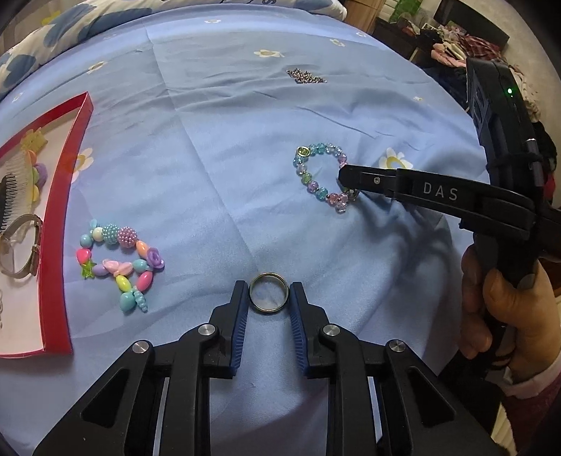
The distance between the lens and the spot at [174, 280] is 11 centimeters.
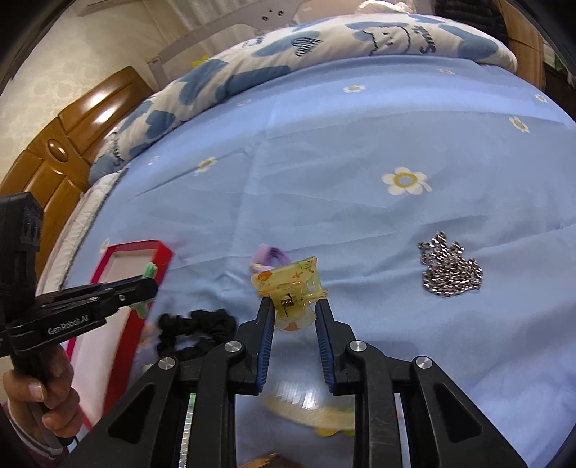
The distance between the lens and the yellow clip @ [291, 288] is 12 centimeters.
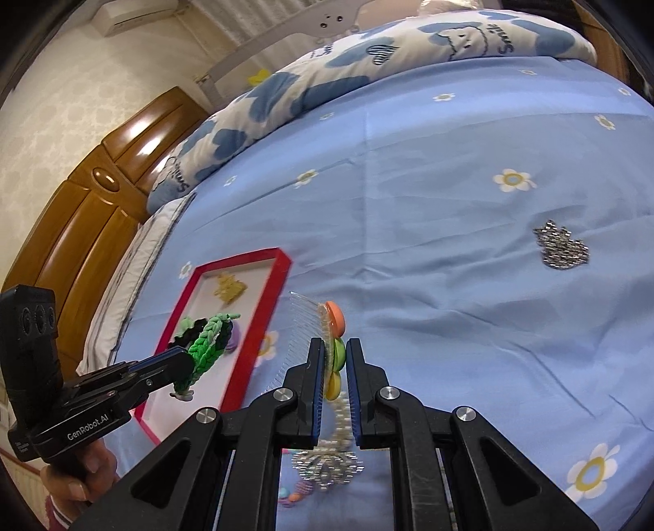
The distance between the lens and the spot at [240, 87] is 120 centimeters.
